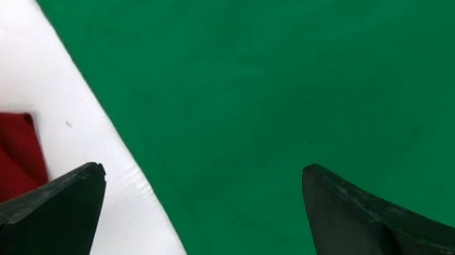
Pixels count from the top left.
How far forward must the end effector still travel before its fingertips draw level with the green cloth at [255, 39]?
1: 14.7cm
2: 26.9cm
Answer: 1
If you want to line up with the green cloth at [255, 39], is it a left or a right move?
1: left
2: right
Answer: 2
